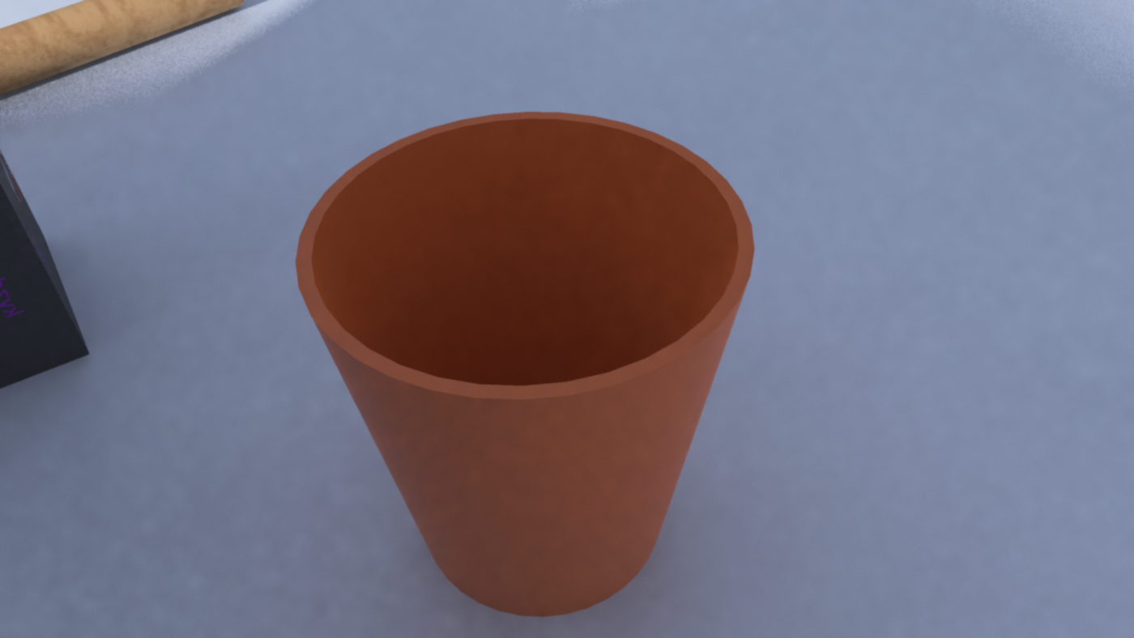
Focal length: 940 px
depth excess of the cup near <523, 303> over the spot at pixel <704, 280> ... 3.9 centimeters
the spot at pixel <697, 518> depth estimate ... 24.4 centimeters
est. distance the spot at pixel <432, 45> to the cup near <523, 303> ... 23.5 centimeters
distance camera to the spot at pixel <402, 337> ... 22.3 centimeters
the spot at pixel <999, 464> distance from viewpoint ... 25.5 centimeters
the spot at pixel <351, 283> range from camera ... 20.0 centimeters
